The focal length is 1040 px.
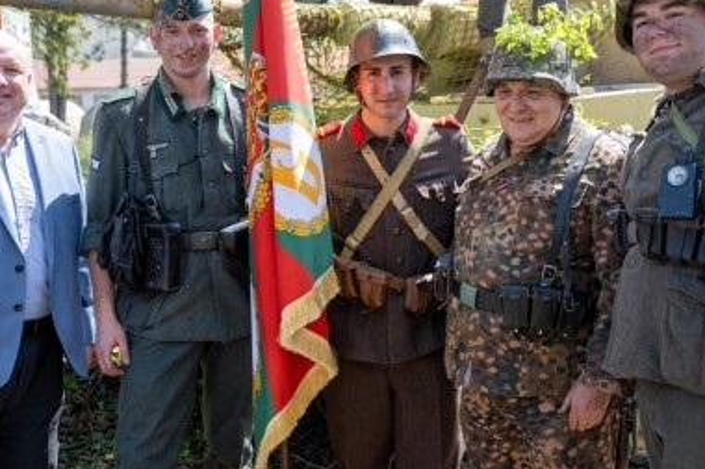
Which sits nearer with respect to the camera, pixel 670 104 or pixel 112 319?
pixel 670 104

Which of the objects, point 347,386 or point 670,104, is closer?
point 670,104

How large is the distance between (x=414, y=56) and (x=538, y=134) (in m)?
0.60

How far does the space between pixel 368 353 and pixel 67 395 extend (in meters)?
3.09

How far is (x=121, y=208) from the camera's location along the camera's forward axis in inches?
145

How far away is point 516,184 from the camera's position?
3.40 meters

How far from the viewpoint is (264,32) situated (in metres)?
3.89

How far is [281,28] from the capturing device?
3.85 metres

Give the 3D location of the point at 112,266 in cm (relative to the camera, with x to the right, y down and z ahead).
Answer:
(-83, 11, 365)

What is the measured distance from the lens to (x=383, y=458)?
385cm

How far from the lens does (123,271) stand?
144 inches

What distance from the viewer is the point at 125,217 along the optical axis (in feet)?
12.0

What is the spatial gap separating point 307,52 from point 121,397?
2.93 m

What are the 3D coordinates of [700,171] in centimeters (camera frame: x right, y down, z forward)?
(87, -16, 260)

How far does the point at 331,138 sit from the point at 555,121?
941 mm

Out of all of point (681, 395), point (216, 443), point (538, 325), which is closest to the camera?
point (681, 395)

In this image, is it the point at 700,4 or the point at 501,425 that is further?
the point at 501,425

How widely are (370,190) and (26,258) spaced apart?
1205 millimetres

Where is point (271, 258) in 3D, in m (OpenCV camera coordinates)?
(-0.28, 0.08, 3.68)

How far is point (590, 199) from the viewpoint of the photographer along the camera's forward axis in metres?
3.31

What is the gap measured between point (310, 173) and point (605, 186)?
103 centimetres

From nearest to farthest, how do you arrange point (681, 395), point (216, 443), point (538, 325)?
point (681, 395)
point (538, 325)
point (216, 443)

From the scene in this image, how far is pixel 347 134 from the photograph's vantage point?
12.8 ft
